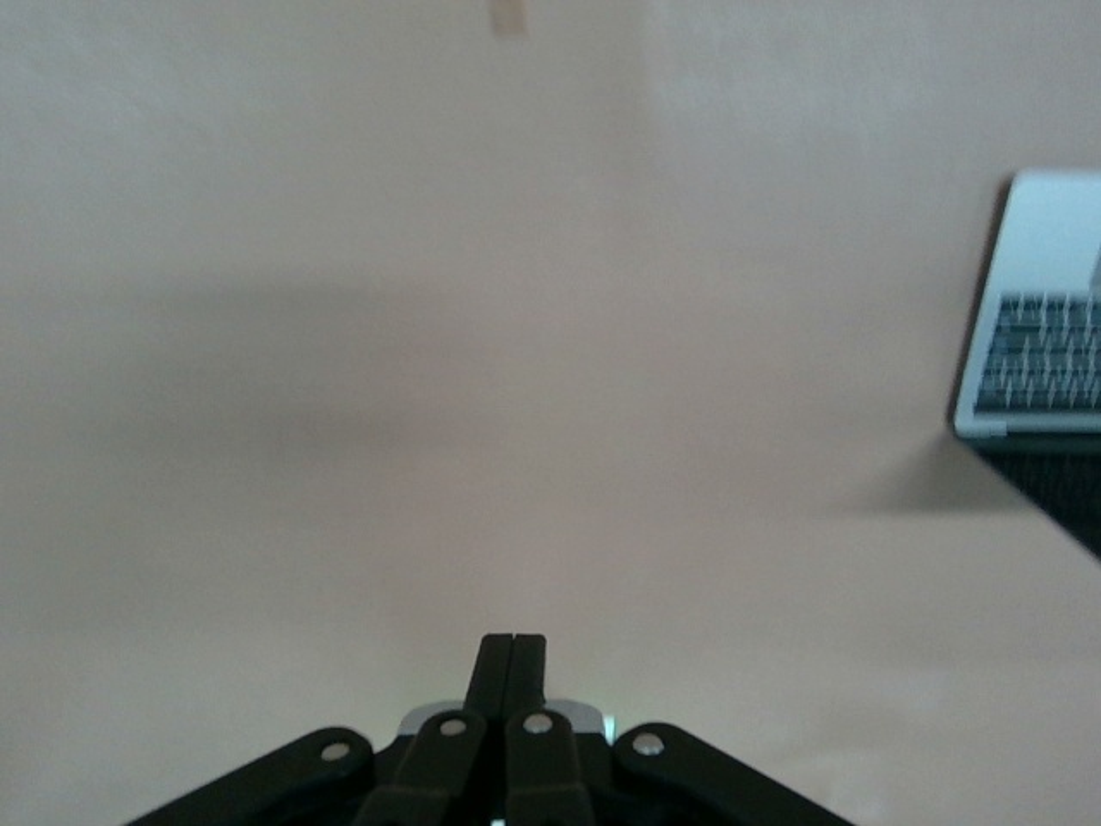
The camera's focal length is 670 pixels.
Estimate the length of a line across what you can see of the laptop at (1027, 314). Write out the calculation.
True size: about 24.4 cm
Endpoints: (1027, 171), (1027, 494)
Size in pixels = 494 - 171 = 323 px
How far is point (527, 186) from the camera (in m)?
0.49
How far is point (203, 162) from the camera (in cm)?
48.3
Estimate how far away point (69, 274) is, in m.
0.51
